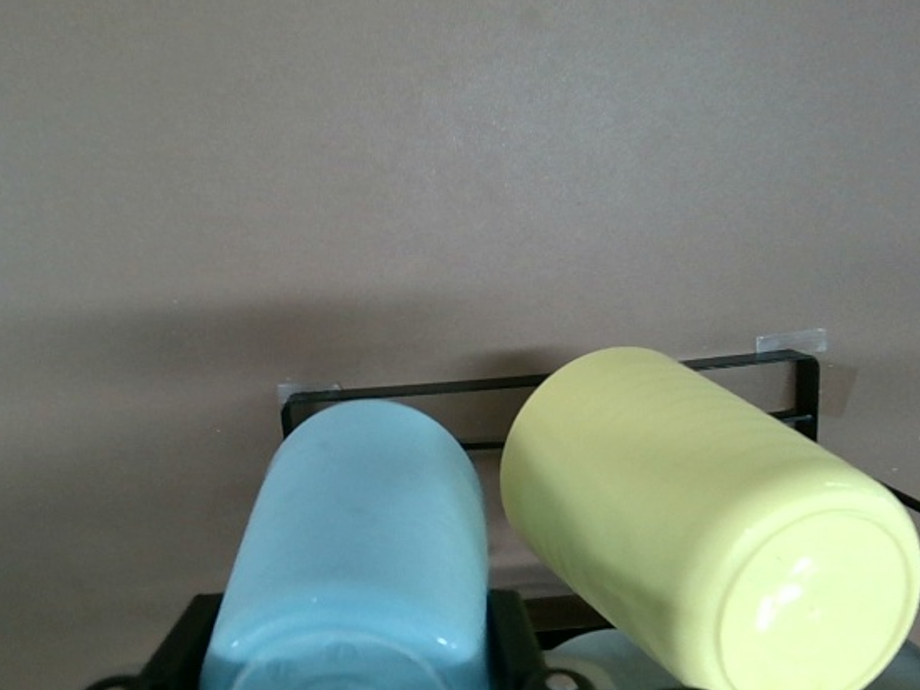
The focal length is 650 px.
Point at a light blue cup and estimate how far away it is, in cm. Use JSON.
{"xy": [347, 659], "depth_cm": 11.5}
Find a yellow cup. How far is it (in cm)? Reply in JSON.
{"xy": [750, 559], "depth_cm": 12.0}
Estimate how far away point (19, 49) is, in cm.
25.1
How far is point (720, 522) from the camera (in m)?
0.12
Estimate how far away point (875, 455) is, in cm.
29.3
